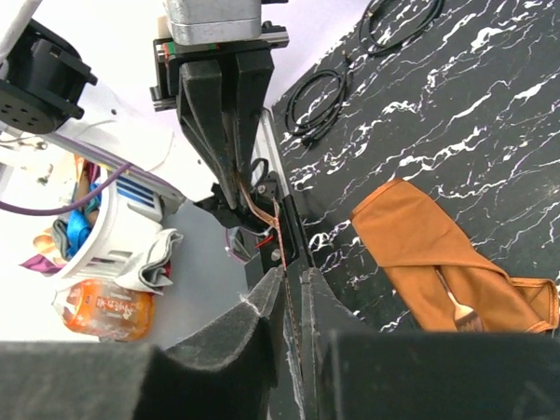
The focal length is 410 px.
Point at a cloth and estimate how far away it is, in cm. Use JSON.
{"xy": [143, 277], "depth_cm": 78.9}
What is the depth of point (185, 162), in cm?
53.1
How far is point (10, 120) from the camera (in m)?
0.406
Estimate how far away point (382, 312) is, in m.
0.478
